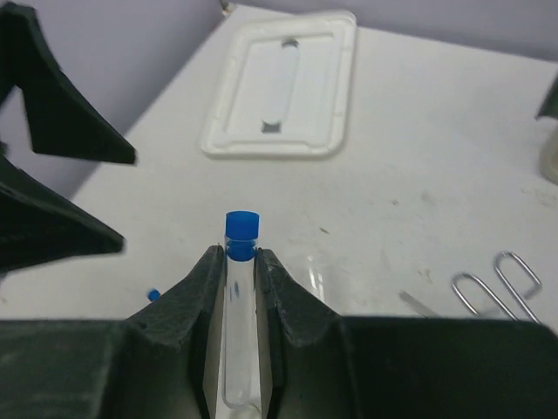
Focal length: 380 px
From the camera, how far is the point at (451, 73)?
approx. 55.6 cm
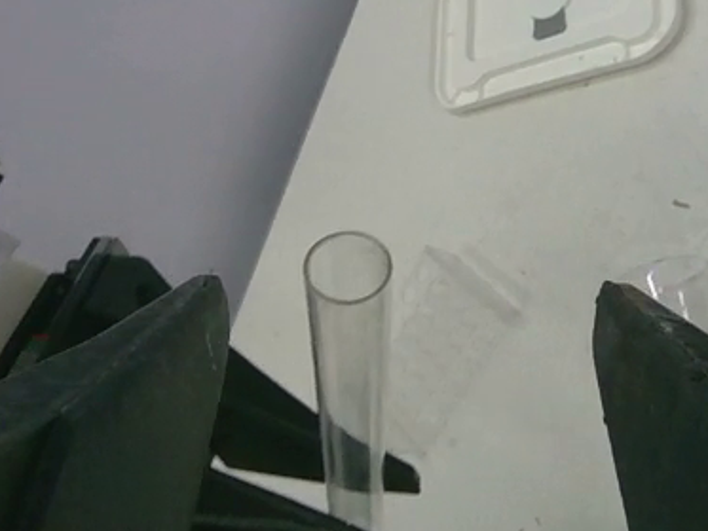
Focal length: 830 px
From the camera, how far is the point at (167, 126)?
approx. 75.8 cm
